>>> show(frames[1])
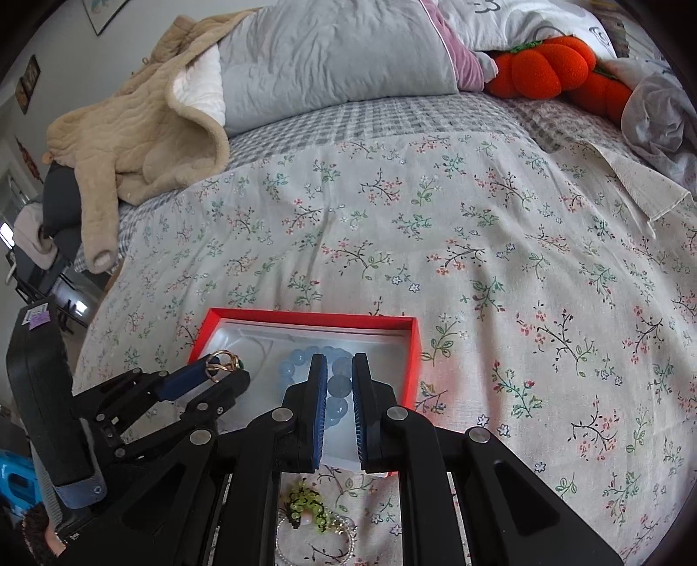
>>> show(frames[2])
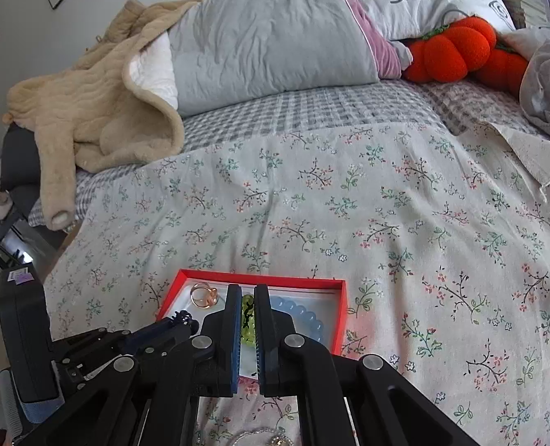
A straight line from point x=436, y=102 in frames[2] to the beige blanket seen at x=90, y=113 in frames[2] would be 116.2 cm long.
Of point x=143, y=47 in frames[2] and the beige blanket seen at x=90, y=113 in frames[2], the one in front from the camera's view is point x=143, y=47 in frames[2].
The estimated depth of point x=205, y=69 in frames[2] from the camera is 62.3 cm.
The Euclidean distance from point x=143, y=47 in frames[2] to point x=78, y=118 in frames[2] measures 40.2 cm.
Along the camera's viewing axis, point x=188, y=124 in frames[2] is 69.9 cm out.
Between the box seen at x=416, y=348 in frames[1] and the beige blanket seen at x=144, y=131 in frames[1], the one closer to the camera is the box.
